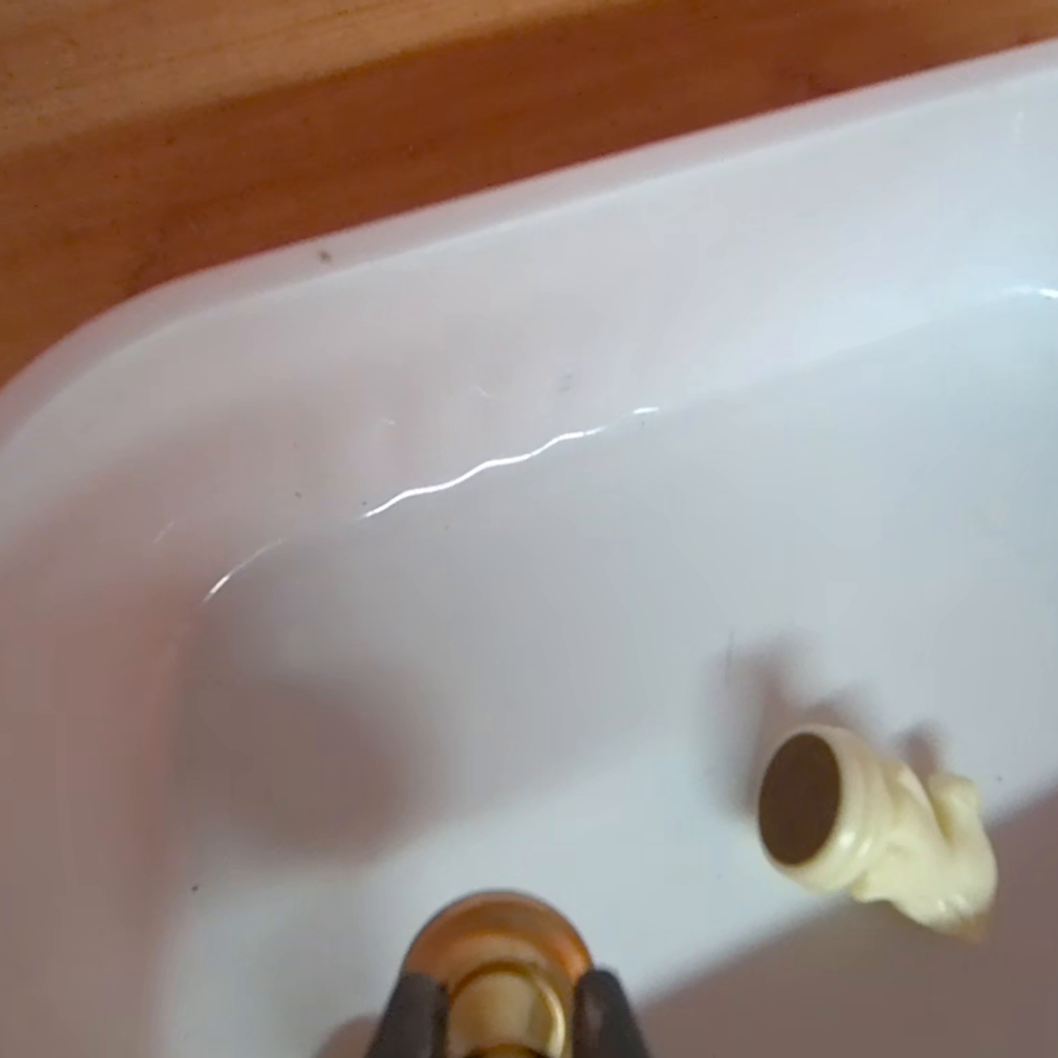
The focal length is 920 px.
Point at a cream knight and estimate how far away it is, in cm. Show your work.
Pixel: (879, 841)
Edge pixels: (760, 781), (998, 882)
Size in the image = sqrt((998 - 760)^2 + (882 - 781)^2) = 259 px
Real size: about 4.4 cm
Depth = focal length * real size / size in the image = 920 * 4.4 / 259 = 15.6 cm
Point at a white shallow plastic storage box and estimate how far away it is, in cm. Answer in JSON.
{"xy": [596, 277], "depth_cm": 13.0}
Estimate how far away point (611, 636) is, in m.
0.16
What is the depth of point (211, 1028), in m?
0.14
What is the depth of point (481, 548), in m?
0.16
